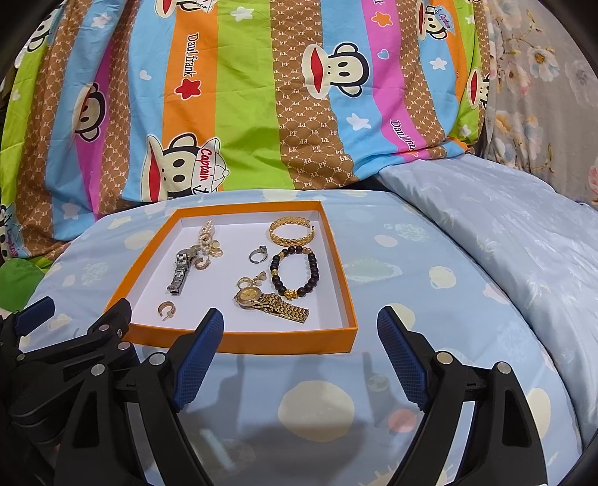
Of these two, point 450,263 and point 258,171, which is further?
point 258,171

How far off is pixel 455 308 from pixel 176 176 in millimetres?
533

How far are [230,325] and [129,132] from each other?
0.575m

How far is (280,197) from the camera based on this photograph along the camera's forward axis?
38.6cm

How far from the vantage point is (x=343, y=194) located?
41.0 cm

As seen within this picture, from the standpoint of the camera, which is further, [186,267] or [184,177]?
[184,177]

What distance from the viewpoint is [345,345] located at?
0.154 meters

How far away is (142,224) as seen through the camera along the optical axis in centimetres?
32.3

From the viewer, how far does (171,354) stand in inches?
2.79

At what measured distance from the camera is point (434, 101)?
54.2 centimetres

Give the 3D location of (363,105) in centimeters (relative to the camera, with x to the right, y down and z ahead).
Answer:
(17.0, -39.2, 51.9)

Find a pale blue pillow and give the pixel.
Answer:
(505,224)

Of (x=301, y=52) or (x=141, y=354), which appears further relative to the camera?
(x=301, y=52)

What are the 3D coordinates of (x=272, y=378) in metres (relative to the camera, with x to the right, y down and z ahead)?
(-0.019, 0.088, 0.143)

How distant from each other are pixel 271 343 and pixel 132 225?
33.8 centimetres

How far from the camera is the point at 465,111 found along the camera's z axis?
61.0 cm

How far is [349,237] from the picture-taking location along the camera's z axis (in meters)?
0.289

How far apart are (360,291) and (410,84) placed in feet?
2.360
